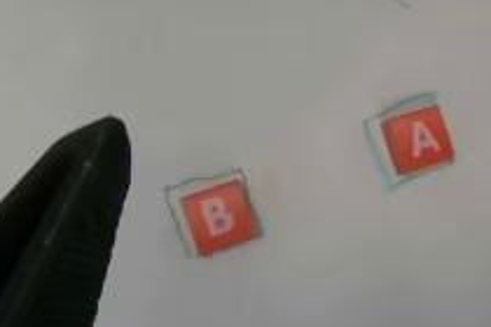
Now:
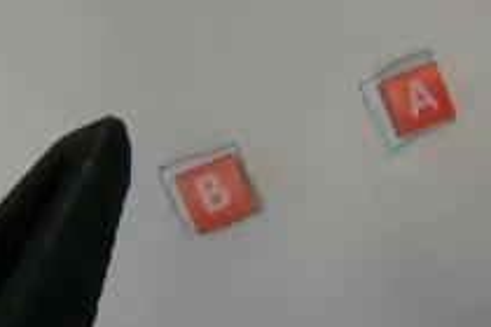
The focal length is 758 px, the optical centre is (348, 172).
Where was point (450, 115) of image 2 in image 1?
[449, 157]
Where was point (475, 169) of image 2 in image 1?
[470, 210]
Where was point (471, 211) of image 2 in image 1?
[463, 250]
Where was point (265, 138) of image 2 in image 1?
[270, 167]
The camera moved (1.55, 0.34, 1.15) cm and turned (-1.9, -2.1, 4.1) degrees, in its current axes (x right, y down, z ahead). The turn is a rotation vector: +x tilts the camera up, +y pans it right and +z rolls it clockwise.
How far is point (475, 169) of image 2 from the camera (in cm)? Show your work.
Match in image 1: (470, 210)
Lens distortion: small
Corrected for the turn = (470, 210) rotated by (1.9, 2.1, -4.1) degrees = (500, 175)
Disparity in x = 500 − 475 = 25 px
Pixels from centre = 500 − 348 = 152 px
Depth = (focal length × move right − pixels from centre × move ahead) / disparity = (758 × 1.55 − 152 × 1.15) / 25 = (1174.9 − 174.8) / 25 = 1000.1 / 25 = 40.0 cm
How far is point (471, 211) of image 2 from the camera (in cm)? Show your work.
Match in image 1: (463, 250)
Lens distortion: small
Corrected for the turn = (463, 250) rotated by (1.9, 2.1, -4.1) degrees = (496, 216)
Disparity in x = 496 − 471 = 25 px
Pixels from centre = 496 − 348 = 148 px
Depth = (focal length × move right − pixels from centre × move ahead) / disparity = (758 × 1.55 − 148 × 1.15) / 25 = (1174.9 − 170.2) / 25 = 1004.7 / 25 = 40.2 cm
